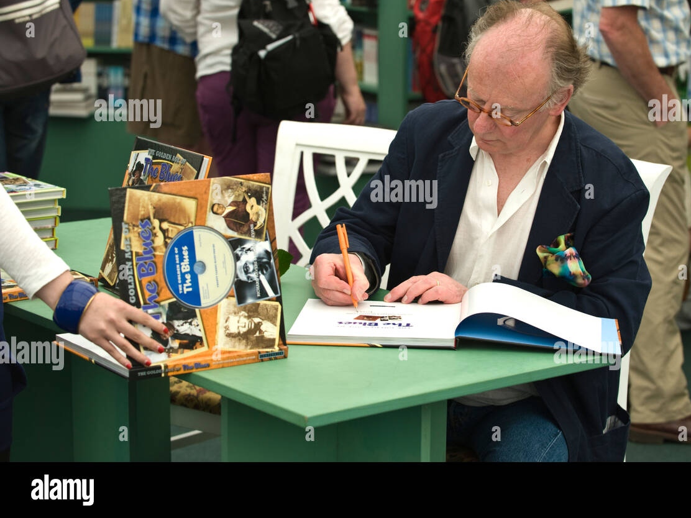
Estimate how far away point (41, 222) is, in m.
2.23
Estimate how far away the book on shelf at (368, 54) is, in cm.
507.8
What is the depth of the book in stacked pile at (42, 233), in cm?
224.2
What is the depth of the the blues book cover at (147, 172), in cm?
197.0
